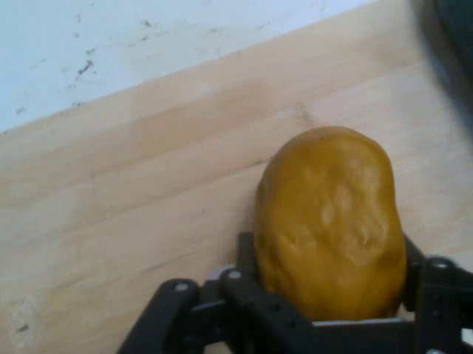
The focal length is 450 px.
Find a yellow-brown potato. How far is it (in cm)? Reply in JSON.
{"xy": [329, 240], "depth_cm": 14.3}
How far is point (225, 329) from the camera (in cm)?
13.3
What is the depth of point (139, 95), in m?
0.25
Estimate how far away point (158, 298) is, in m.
0.12
